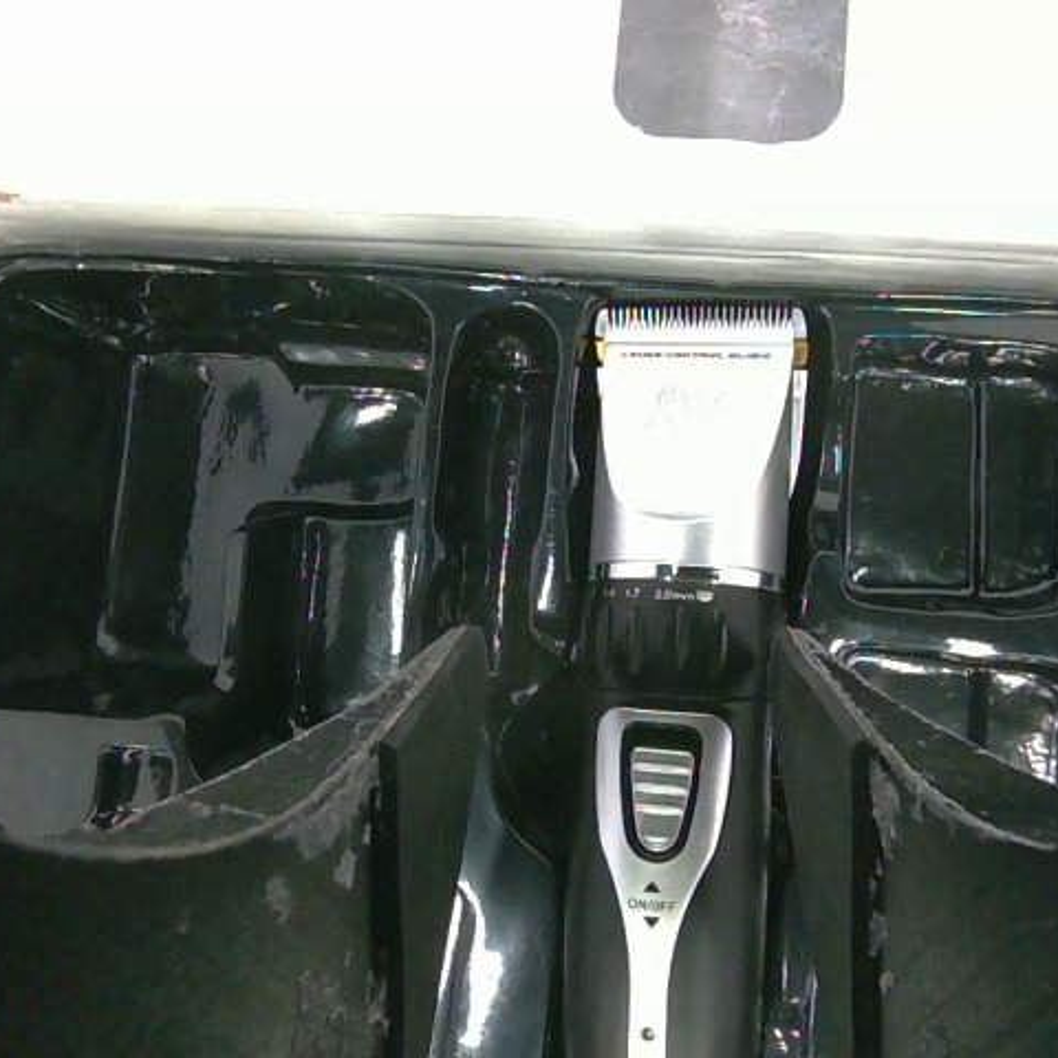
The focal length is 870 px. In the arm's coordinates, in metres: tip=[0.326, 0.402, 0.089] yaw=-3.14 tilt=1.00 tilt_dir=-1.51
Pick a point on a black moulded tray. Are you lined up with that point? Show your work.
Black moulded tray: pixel (234, 483)
Spot straight below the gripper: (640, 649)
Error right in the image: about -0.103 m
Error up in the image: about 0.041 m
Image right, in the arm's axes = (cos(yaw), sin(yaw)) = (cos(-3.14), sin(-3.14)) = (-1.000, -0.002)
Image up, in the arm's axes = (-sin(yaw), cos(yaw)) = (0.002, -1.000)
Move = error right * image right + error up * image up = -0.103 * (-1.000, -0.002) + 0.041 * (0.002, -1.000) = (0.103, -0.041) m
Target = tip + move = (0.326, 0.402) + (0.103, -0.041) = (0.429, 0.361) m
Length of the move = sqrt(0.103^2 + (-0.041)^2) = 0.111 m
Lined up (within 0.02 m)? 0.111 >= 0.02, so no
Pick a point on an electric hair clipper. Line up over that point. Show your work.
Electric hair clipper: pixel (699, 439)
Spot straight below the gripper: (640, 649)
Error right in the image: about 0.013 m
Error up in the image: about 0.042 m
Image right, in the arm's axes = (cos(yaw), sin(yaw)) = (cos(-3.14), sin(-3.14)) = (-1.000, -0.002)
Image up, in the arm's axes = (-sin(yaw), cos(yaw)) = (0.002, -1.000)
Move = error right * image right + error up * image up = 0.013 * (-1.000, -0.002) + 0.042 * (0.002, -1.000) = (-0.013, -0.042) m
Target = tip + move = (0.326, 0.402) + (-0.013, -0.042) = (0.313, 0.360) m
Length of the move = sqrt((-0.013)^2 + (-0.042)^2) = 0.044 m
Lined up already (within 0.02 m)? 0.044 >= 0.02, so no
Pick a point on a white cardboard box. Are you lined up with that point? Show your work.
White cardboard box: pixel (1019, 144)
Spot straight below the gripper: (640, 649)
Error right in the image: about 0.075 m
Error up in the image: about 0.095 m
Image right, in the arm's axes = (cos(yaw), sin(yaw)) = (cos(-3.14), sin(-3.14)) = (-1.000, -0.002)
Image up, in the arm's axes = (-sin(yaw), cos(yaw)) = (0.002, -1.000)
Move = error right * image right + error up * image up = 0.075 * (-1.000, -0.002) + 0.095 * (0.002, -1.000) = (-0.075, -0.095) m
Target = tip + move = (0.326, 0.402) + (-0.075, -0.095) = (0.251, 0.307) m
Length of the move = sqrt((-0.075)^2 + (-0.095)^2) = 0.121 m
Lined up (within 0.02 m)? 0.121 >= 0.02, so no
